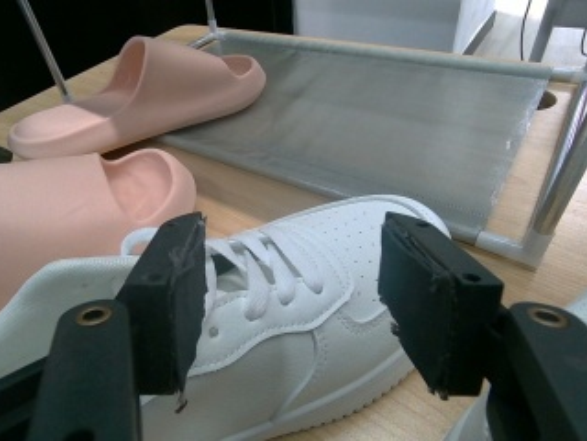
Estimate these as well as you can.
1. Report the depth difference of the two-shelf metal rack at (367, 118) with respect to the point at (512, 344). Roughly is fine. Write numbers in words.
thirty-two centimetres
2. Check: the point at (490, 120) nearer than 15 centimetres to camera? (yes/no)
no
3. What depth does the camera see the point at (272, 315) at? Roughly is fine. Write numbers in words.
fifteen centimetres
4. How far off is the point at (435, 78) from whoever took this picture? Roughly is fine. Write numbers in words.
forty-three centimetres
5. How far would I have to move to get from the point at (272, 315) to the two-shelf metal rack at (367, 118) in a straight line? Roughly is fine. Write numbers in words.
twenty-eight centimetres
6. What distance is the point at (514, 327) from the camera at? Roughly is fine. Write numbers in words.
seven centimetres
